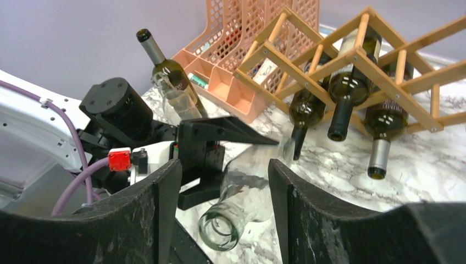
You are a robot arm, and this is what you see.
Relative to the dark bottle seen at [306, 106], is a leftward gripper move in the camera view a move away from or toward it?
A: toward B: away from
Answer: B
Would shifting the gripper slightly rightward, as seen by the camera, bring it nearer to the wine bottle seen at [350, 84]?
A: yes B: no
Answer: A
